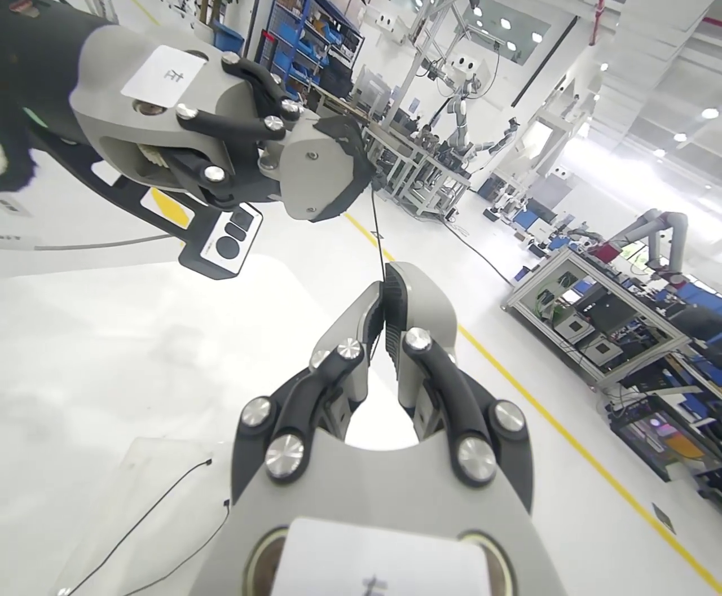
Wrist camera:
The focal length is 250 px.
[INFO] the point at (661, 167)–the point at (188, 24) distance (meters): 8.80
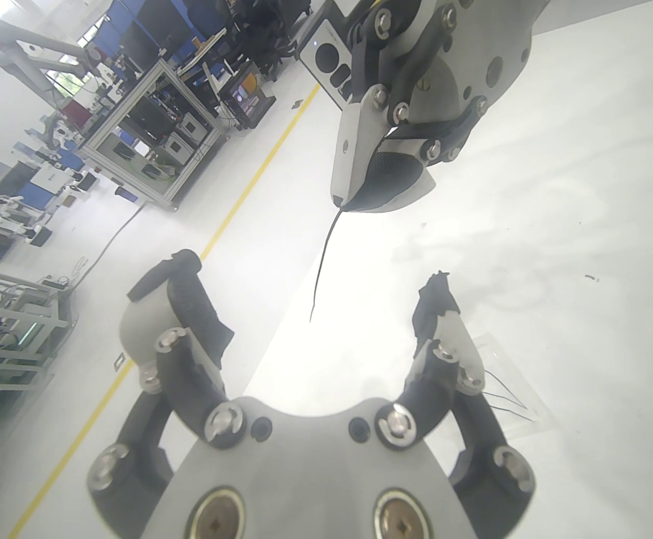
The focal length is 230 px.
[INFO] the point at (157, 338)–the point at (95, 445) distance (meters): 2.46
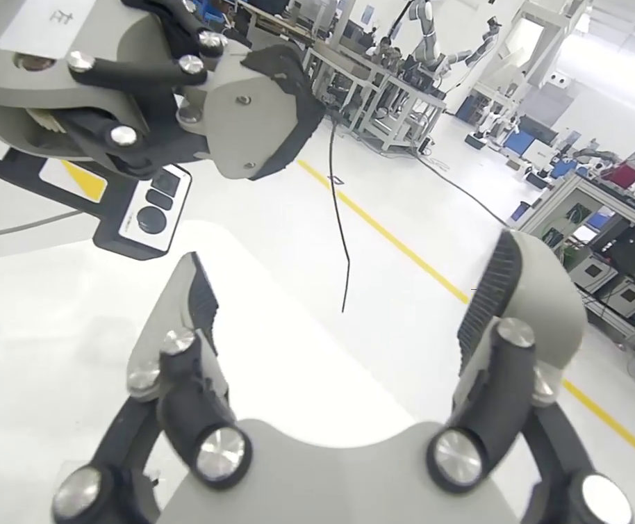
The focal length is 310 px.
[INFO] the point at (625, 456)–the point at (403, 149) distance (meters): 3.79
